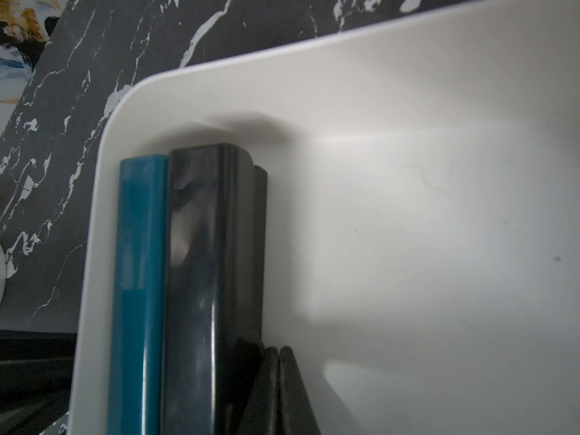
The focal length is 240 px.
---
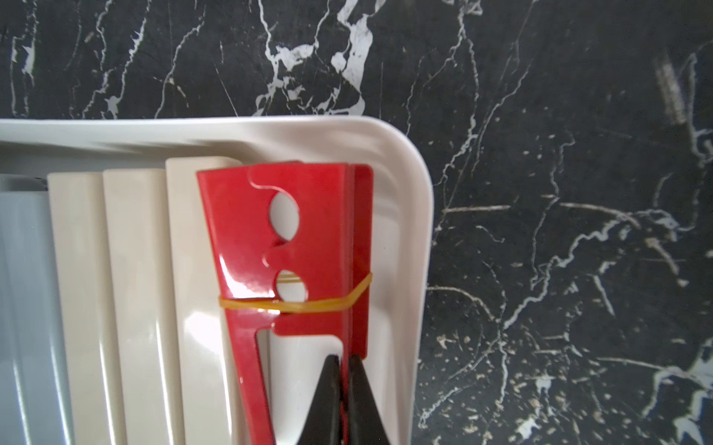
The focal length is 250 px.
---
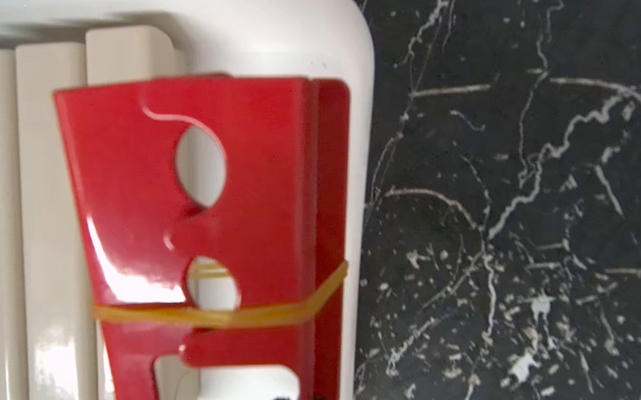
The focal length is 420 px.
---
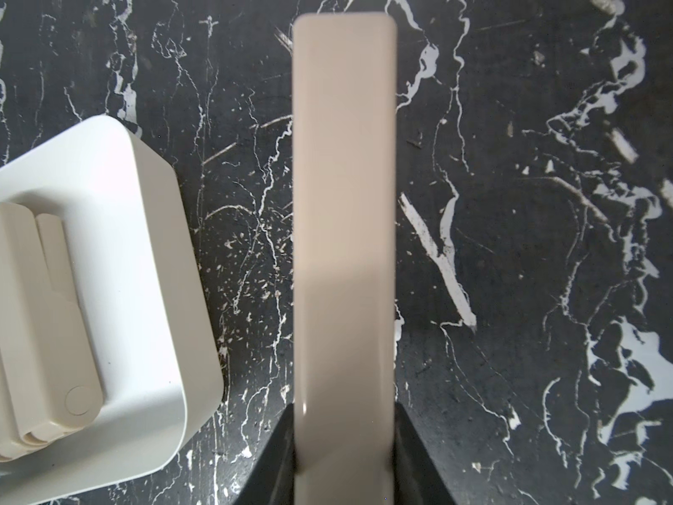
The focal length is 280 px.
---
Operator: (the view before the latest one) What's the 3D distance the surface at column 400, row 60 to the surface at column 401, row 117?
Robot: The distance from the surface at column 400, row 60 to the surface at column 401, row 117 is 2.1 cm.
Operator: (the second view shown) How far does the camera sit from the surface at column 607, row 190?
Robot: The surface at column 607, row 190 has a depth from the camera of 10.6 cm.
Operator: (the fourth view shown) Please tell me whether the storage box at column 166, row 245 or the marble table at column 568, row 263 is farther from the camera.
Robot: For the storage box at column 166, row 245 versus the marble table at column 568, row 263, the deeper object is the storage box.
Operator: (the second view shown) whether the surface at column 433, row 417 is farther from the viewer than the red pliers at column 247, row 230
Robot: Yes.
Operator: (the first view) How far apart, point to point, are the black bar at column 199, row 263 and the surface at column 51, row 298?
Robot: The vector from the black bar at column 199, row 263 to the surface at column 51, row 298 has a length of 16.3 cm.
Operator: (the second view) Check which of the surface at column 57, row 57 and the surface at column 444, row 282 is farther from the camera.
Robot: Checking the surface at column 57, row 57 against the surface at column 444, row 282, the farther from the camera turns out to be the surface at column 57, row 57.
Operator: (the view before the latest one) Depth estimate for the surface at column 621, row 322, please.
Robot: As far as I can tell, the surface at column 621, row 322 is 15.1 cm from the camera.
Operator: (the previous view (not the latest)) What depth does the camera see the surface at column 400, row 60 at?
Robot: The photo places the surface at column 400, row 60 at a depth of 16.0 cm.
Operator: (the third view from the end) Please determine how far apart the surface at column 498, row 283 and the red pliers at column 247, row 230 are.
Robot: Straight-line distance, the surface at column 498, row 283 to the red pliers at column 247, row 230: 11.0 cm.
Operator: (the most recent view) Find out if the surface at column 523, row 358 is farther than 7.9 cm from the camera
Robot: Yes.
